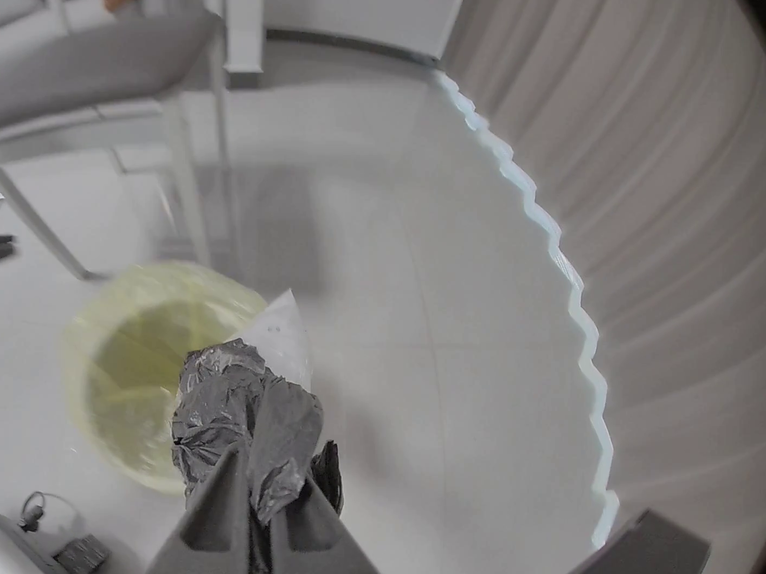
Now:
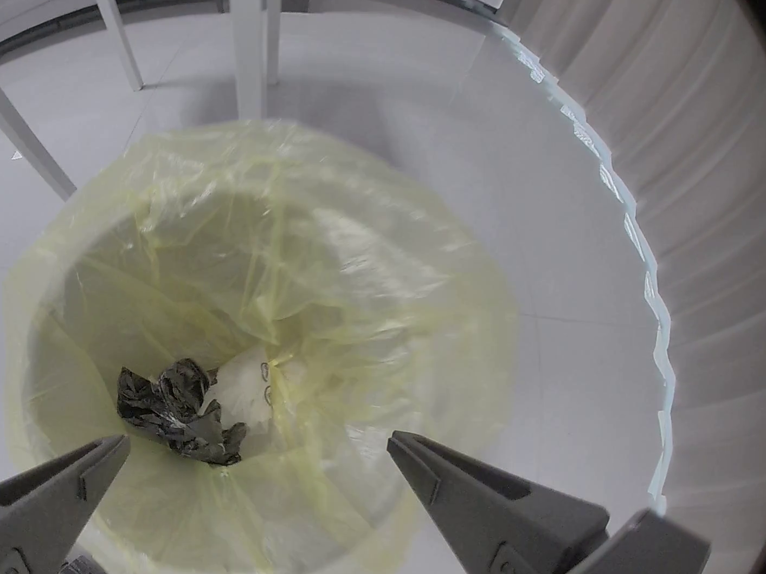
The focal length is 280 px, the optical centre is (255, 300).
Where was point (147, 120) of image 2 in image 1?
[129, 203]
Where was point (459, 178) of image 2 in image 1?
[368, 241]
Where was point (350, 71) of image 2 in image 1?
[289, 153]
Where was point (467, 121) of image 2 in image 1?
[384, 187]
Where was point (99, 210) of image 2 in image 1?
[114, 309]
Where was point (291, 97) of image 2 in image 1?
[239, 183]
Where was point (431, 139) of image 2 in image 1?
[348, 210]
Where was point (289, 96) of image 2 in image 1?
[237, 182]
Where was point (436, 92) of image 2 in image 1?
[360, 164]
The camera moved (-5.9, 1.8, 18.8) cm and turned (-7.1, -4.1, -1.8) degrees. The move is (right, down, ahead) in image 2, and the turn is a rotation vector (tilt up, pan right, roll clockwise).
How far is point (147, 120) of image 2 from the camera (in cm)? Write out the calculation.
Match in image 1: (129, 203)
Lens distortion: too large to triangulate
Depth ≈ 52.5 cm
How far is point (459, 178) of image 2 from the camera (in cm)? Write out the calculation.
Match in image 1: (368, 241)
Lens distortion: too large to triangulate
Depth ≈ 45.2 cm
